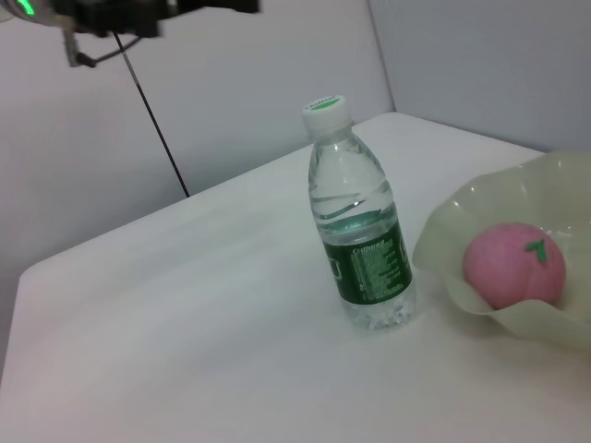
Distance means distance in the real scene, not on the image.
distance point 358,212 to point 542,341 ... 14.9 cm
depth of point 221,383 ... 43.9 cm
point 231,375 range from camera ... 44.4 cm
range offset point 404,143 behind point 498,326 ... 35.8 cm
estimated depth of point 449,418 ... 34.5 cm
